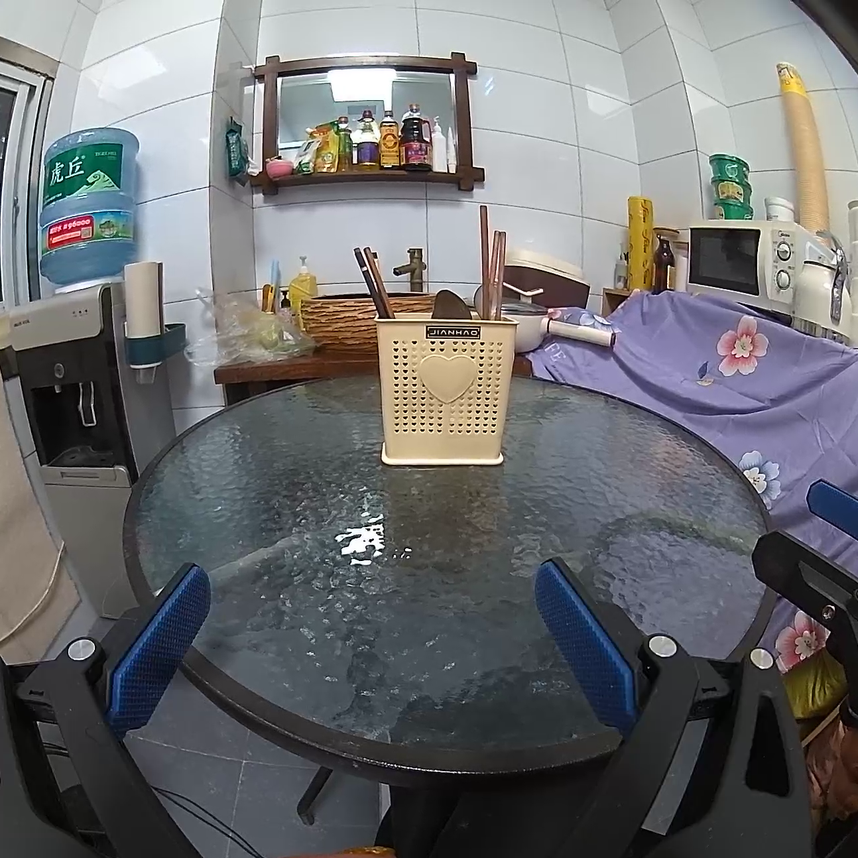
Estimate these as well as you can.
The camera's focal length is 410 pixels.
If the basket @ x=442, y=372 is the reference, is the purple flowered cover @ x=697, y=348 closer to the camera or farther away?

farther

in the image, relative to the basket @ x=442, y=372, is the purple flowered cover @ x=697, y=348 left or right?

right

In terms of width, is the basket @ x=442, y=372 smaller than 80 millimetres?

No

